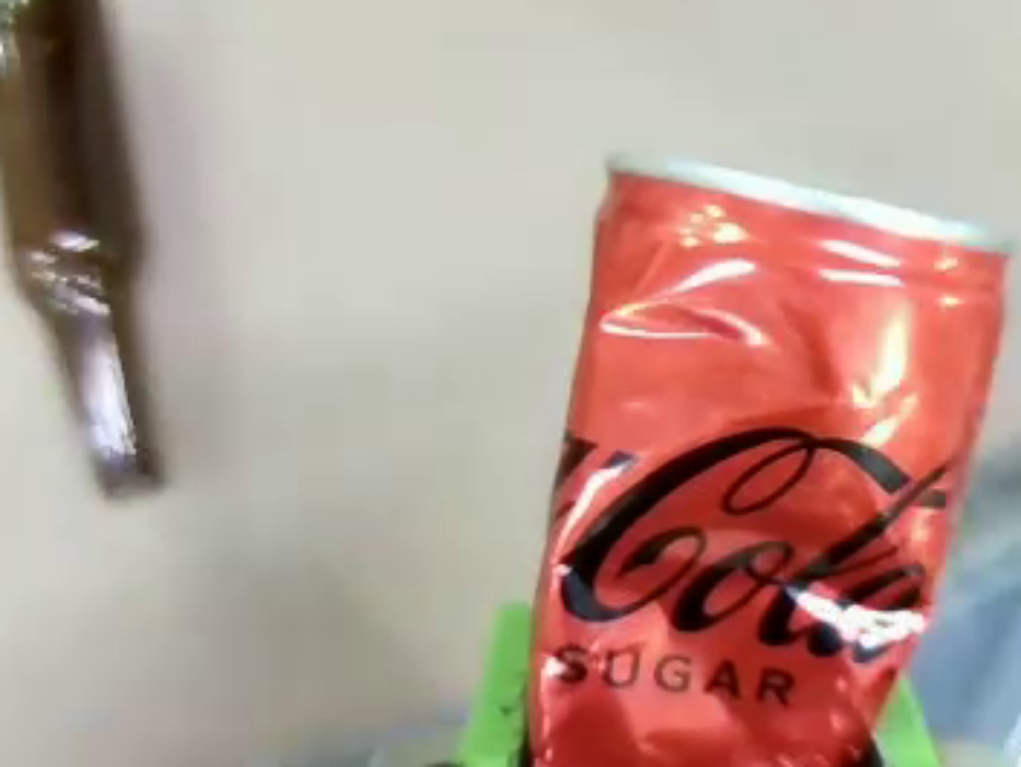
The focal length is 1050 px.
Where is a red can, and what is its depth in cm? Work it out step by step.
Location: (767, 577)
Opposite edges: (541, 580), (918, 641)
Size in pixels = sqrt((918 - 541)^2 + (641 - 580)^2) = 382 px
Physical size: about 4.4 cm
Depth = focal length * physical size / size in pixels = 1050 * 4.4 / 382 = 12.1 cm
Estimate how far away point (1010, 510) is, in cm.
36.3
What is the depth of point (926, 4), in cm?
44.0
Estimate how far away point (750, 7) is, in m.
0.423
